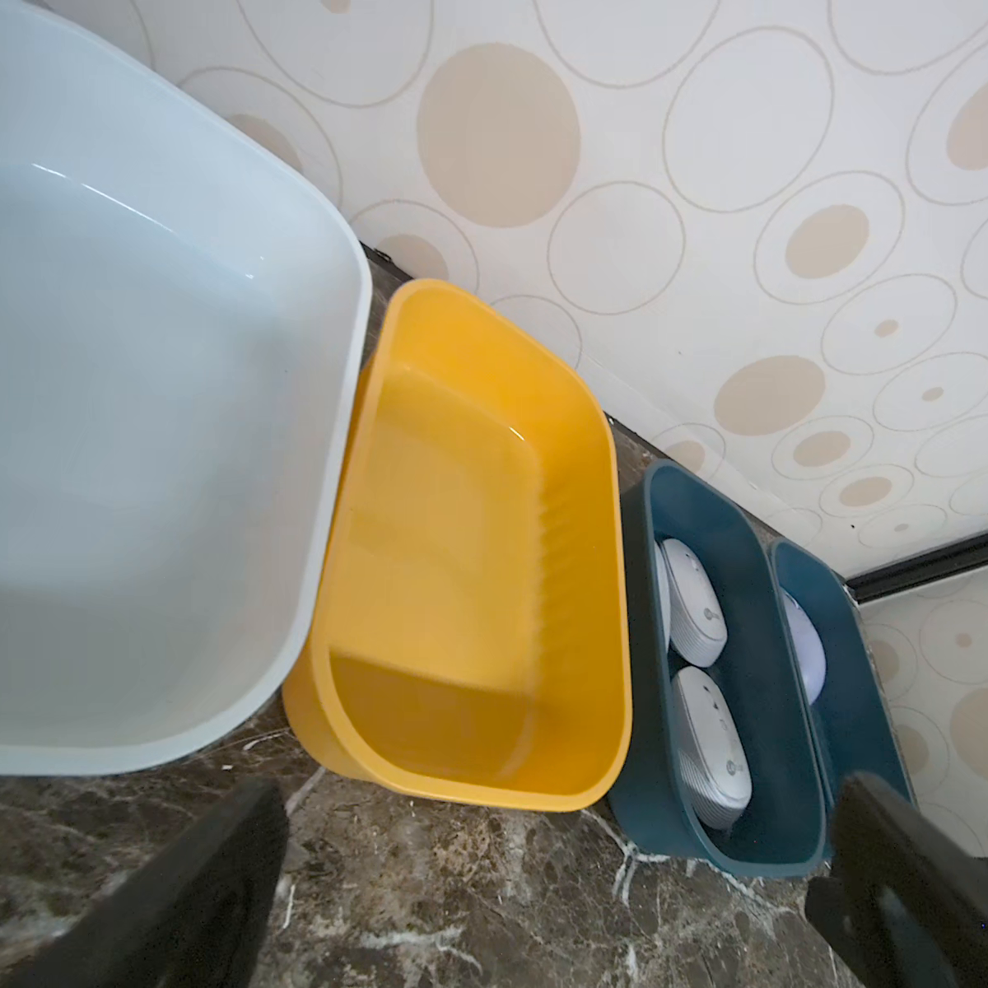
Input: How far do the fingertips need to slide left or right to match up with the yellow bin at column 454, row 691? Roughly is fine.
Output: 5 cm to the left.
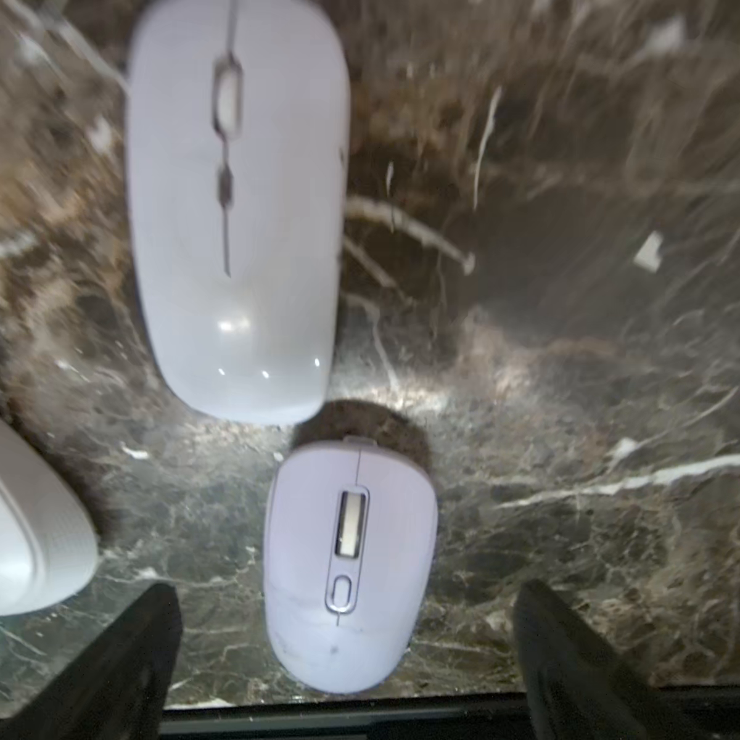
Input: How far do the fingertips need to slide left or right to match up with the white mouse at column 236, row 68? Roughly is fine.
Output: 3 cm to the left.
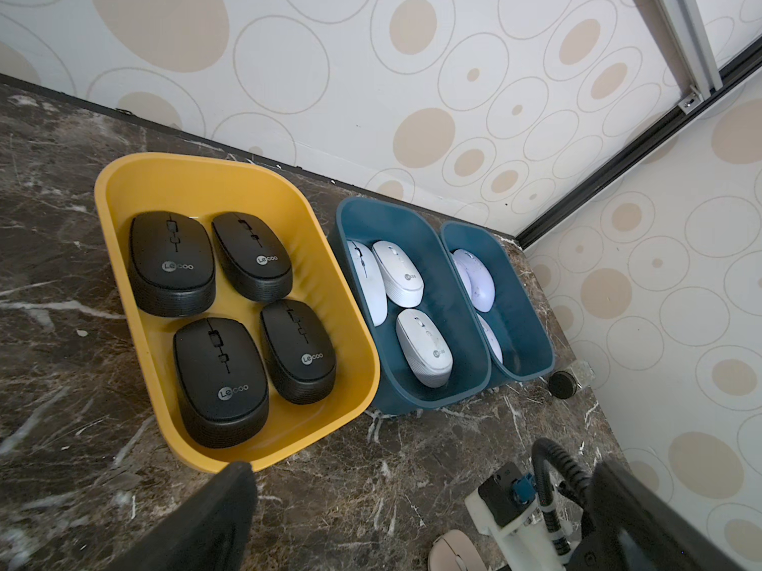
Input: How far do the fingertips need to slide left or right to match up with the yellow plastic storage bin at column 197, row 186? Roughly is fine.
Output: 20 cm to the left.
